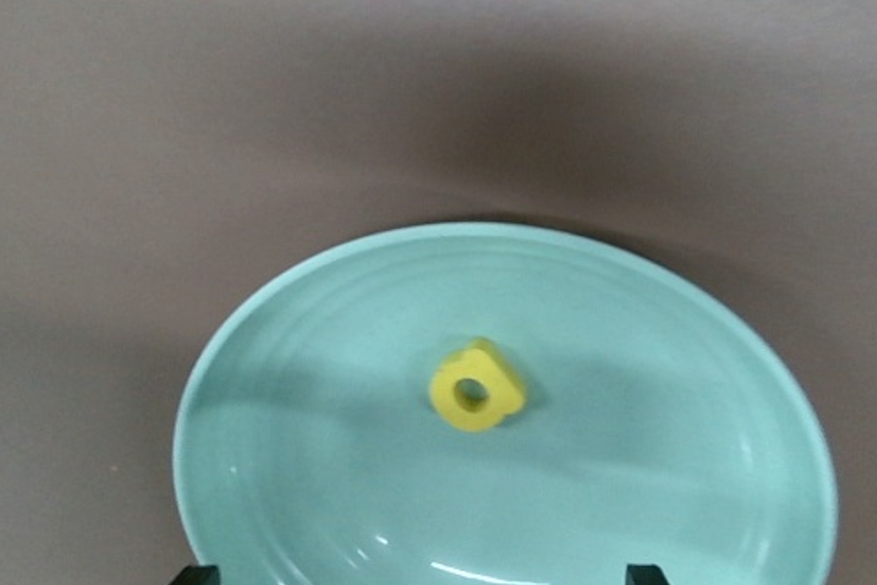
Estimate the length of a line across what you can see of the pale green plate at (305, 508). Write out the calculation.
Real size: about 19.1 cm
Opposite edges: (175, 480), (833, 480)
Apparent size = 833 - 175 = 658 px
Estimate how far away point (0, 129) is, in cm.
19.9
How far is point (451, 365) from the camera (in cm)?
19.8
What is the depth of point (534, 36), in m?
0.170
